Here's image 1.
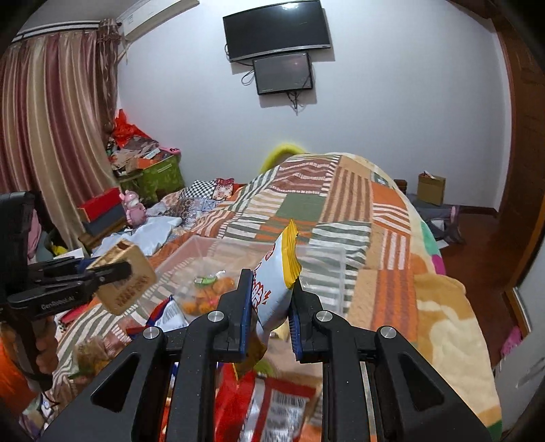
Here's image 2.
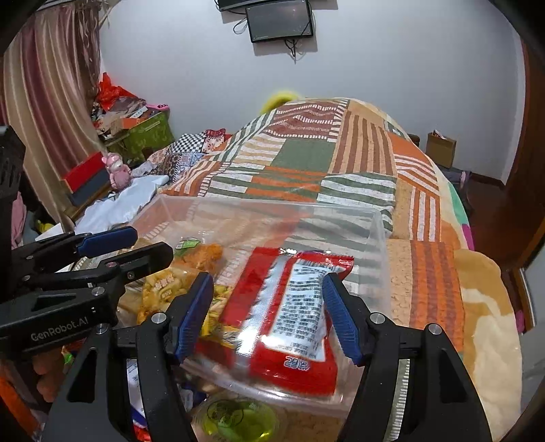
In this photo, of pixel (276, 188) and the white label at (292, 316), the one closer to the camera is the white label at (292, 316).
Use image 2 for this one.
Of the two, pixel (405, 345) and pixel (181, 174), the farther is pixel (181, 174).
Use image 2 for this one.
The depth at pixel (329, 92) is 117 cm.
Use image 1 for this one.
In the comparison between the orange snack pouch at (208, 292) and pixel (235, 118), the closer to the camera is the orange snack pouch at (208, 292).
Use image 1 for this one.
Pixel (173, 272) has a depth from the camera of 32 cm.
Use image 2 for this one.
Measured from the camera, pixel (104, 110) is 128 cm away.
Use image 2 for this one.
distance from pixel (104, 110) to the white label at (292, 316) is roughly 220 cm
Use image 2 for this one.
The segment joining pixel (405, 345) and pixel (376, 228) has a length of 11 cm.
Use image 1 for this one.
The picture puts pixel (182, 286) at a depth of 35 cm.
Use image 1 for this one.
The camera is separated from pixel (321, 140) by 144 cm.
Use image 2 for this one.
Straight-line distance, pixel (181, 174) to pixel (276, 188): 72 cm.
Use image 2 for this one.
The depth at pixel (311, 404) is 8 cm.
